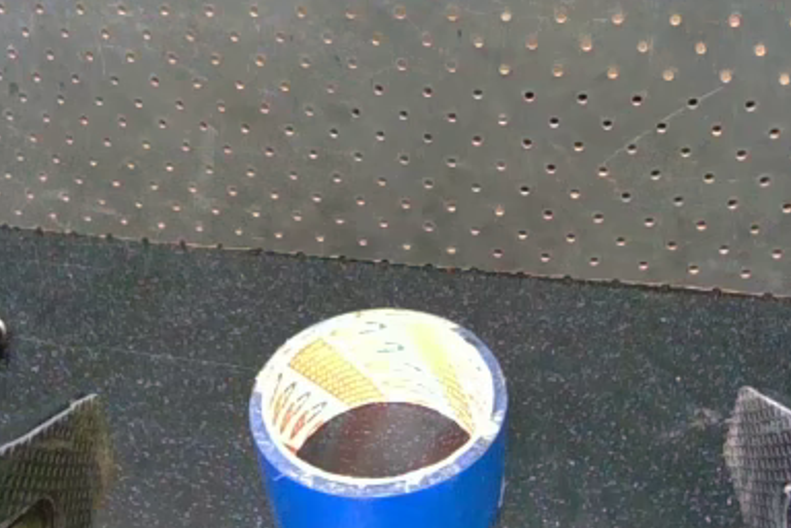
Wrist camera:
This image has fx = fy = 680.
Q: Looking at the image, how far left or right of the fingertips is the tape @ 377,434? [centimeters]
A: Left: 2.0 centimeters
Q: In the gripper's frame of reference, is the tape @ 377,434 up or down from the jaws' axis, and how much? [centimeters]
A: Down: 15.4 centimeters
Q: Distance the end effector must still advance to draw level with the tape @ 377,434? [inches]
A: About 5.2 inches
